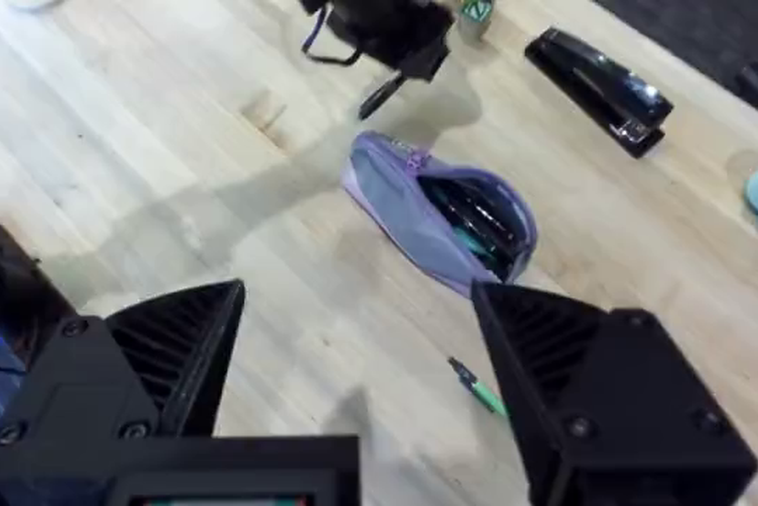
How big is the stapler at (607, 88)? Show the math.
Real size ≈ 17.4 cm
Endpoints: (547, 31), (660, 138)
Size in pixels = √((660 - 547)² + (138 - 31)²) = 156 px
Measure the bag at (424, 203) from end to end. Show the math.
Real size ≈ 20.9 cm
Endpoints: (350, 159), (527, 263)
Size in pixels = √((527 - 350)² + (263 - 159)²) = 205 px
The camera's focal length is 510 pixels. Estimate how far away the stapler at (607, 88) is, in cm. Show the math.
Depth = focal length × real size / size in pixels = 510 × 17.4 / 156 = 56.9 cm
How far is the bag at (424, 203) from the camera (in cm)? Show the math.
Depth = focal length × real size / size in pixels = 510 × 20.9 / 205 = 52.0 cm
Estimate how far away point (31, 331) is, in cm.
54.6
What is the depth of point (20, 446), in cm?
10.5
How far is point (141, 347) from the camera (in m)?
0.140
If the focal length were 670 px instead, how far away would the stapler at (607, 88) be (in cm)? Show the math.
Depth = focal length × real size / size in pixels = 670 × 17.4 / 156 = 74.7 cm
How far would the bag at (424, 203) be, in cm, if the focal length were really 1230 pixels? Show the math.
Depth = focal length × real size / size in pixels = 1230 × 20.9 / 205 = 125.4 cm
